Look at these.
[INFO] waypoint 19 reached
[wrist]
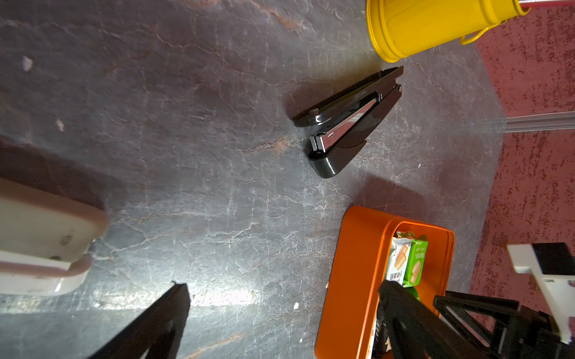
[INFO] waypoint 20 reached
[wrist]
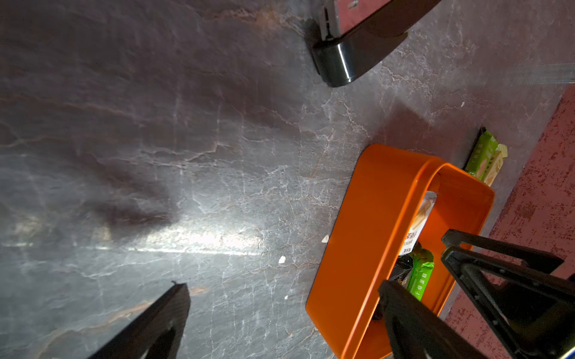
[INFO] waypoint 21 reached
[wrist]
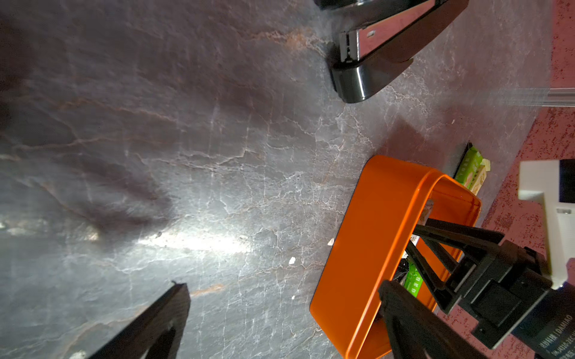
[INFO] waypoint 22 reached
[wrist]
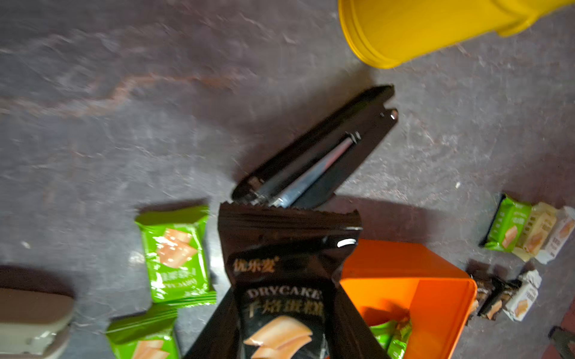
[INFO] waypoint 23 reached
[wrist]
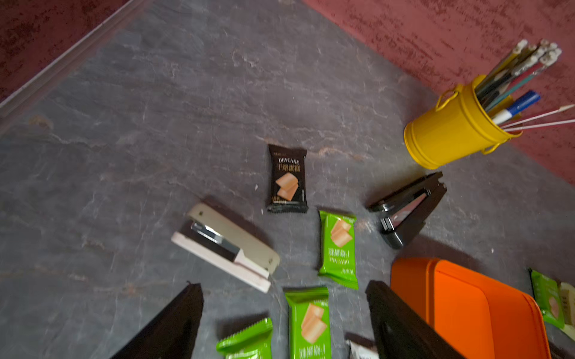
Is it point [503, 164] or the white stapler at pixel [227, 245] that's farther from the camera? point [503, 164]
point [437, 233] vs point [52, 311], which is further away point [437, 233]
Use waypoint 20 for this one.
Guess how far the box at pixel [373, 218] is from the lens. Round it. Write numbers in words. sixteen centimetres
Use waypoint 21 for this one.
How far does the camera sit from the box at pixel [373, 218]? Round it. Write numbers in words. eighteen centimetres
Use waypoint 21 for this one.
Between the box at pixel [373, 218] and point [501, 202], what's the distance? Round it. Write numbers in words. sixty-eight centimetres
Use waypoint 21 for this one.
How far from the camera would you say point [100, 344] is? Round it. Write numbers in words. twelve centimetres
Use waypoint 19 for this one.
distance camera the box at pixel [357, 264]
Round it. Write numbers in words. twenty-two centimetres
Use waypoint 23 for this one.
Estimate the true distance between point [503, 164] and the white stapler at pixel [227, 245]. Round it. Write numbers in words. sixty-one centimetres
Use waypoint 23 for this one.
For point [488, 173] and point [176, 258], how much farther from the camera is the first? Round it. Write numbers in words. twenty-two centimetres
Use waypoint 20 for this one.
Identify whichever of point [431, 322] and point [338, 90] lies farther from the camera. point [338, 90]
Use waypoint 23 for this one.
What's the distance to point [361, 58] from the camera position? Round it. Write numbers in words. forty centimetres
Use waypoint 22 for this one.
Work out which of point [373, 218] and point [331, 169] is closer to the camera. point [331, 169]
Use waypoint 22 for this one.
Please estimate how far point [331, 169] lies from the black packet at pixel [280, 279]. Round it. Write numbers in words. eleven centimetres
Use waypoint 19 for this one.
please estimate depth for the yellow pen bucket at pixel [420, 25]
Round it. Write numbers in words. twenty centimetres
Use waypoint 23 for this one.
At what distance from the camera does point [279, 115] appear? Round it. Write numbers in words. thirty centimetres
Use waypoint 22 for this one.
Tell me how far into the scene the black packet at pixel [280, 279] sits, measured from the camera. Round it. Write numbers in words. seven centimetres
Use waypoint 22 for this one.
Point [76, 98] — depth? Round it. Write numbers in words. thirteen centimetres
